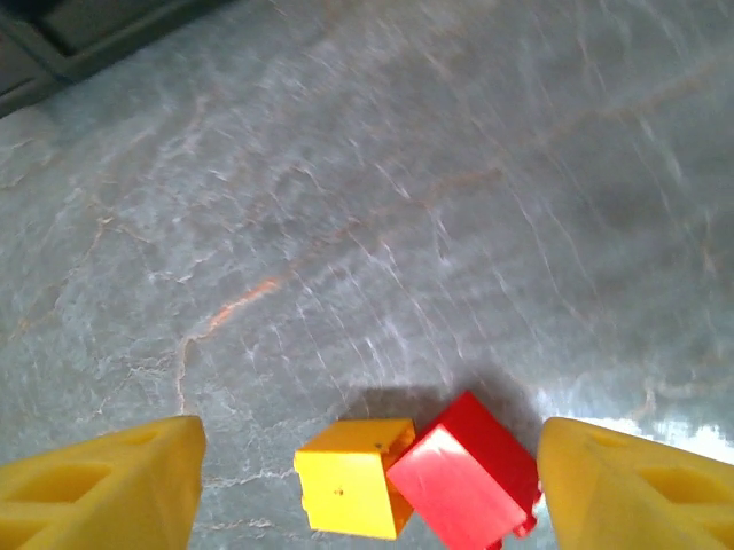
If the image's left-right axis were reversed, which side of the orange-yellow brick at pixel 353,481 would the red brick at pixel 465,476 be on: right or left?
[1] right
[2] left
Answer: [2]
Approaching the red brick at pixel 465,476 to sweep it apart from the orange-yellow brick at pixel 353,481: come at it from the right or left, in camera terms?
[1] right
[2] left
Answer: [2]
